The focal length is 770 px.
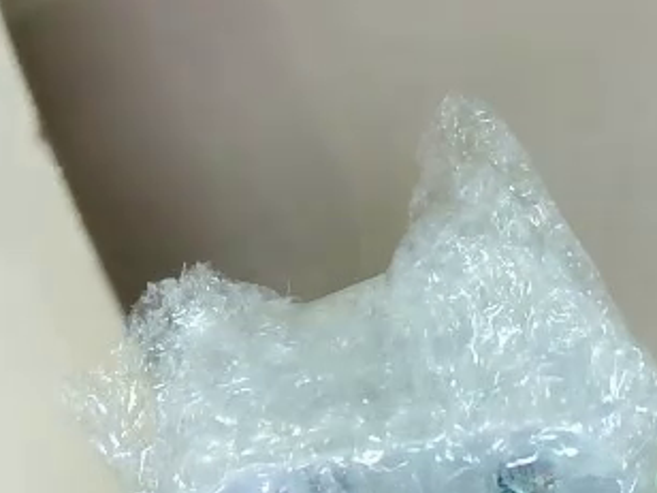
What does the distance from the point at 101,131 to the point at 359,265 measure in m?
0.14

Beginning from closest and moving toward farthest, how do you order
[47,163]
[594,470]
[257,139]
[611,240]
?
[594,470], [47,163], [611,240], [257,139]

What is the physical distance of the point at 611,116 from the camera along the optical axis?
0.31m

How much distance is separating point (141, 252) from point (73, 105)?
3.06 inches

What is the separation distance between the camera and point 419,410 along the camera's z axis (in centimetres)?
9.9

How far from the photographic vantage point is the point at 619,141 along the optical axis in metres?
0.31

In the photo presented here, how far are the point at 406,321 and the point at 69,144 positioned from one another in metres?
0.29

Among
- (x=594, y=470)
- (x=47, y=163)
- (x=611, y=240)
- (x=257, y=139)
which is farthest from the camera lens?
(x=257, y=139)

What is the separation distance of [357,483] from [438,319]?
0.03m

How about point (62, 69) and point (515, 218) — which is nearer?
point (515, 218)

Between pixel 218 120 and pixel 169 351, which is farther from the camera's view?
pixel 218 120

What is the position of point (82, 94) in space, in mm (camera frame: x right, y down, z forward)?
(-117, -72, 348)

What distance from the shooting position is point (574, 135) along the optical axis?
0.31m

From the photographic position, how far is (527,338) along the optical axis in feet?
0.33

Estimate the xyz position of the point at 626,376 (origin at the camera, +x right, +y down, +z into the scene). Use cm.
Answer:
(4.0, 1.7, 9.8)

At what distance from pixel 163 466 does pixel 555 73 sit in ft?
0.84

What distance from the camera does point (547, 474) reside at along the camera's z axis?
0.10 meters

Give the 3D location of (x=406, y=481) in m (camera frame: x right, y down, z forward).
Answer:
(0.010, 0.031, 0.098)

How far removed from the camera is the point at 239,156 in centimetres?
33.8

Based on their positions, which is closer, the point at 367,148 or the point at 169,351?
the point at 169,351

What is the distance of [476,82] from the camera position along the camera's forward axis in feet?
1.03

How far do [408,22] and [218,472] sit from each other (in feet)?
0.84

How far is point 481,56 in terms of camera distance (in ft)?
1.03
